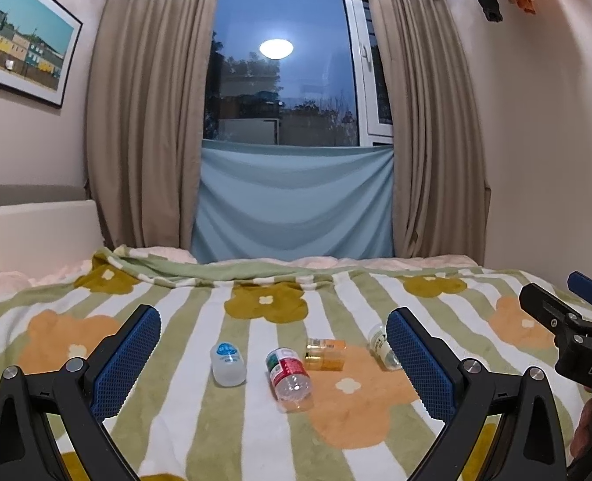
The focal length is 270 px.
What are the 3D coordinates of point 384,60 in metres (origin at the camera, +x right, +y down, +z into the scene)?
(0.480, -0.921, 1.132)

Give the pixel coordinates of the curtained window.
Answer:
[284, 71]

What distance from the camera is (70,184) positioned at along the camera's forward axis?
924 millimetres

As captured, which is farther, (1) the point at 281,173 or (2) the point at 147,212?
(1) the point at 281,173

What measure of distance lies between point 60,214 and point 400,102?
5.193ft

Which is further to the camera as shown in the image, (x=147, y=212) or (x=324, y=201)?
(x=324, y=201)

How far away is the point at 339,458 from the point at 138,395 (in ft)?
1.13

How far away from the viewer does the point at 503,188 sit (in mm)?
1047

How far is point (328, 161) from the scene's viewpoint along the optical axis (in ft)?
4.37

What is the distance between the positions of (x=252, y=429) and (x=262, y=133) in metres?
1.30

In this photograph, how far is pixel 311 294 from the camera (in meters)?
0.84

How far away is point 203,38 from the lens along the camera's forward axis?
3.232ft

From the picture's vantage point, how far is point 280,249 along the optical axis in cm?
138.4

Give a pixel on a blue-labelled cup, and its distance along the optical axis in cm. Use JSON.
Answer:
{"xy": [227, 364], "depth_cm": 44.1}

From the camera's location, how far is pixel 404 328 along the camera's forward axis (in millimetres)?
97

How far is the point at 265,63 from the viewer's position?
1250 mm

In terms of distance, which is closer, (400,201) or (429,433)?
(429,433)

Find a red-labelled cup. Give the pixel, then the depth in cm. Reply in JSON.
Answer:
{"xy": [288, 378], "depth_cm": 40.8}

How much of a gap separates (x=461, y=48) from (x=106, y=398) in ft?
5.96

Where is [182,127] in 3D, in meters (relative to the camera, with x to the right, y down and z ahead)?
(-0.508, -0.514, 1.079)
